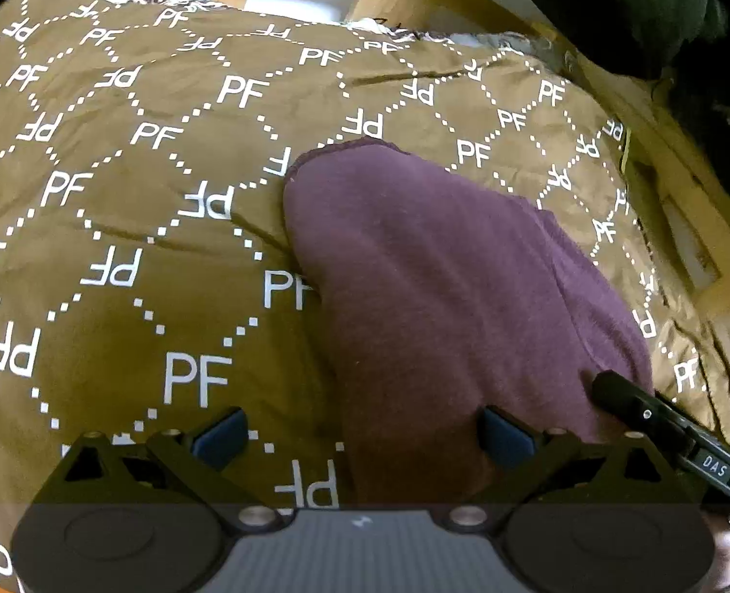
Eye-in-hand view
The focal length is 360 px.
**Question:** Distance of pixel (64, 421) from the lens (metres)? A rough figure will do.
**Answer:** about 0.11 m

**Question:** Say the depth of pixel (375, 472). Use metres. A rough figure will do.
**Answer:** about 0.14 m

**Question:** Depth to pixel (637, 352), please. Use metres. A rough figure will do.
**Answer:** about 0.20 m

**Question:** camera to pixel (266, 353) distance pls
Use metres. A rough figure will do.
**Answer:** about 0.17 m

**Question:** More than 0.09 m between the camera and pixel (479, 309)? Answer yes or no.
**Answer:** yes

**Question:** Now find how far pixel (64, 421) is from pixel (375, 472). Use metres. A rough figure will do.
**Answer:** about 0.15 m

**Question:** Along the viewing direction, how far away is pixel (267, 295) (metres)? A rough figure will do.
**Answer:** about 0.19 m

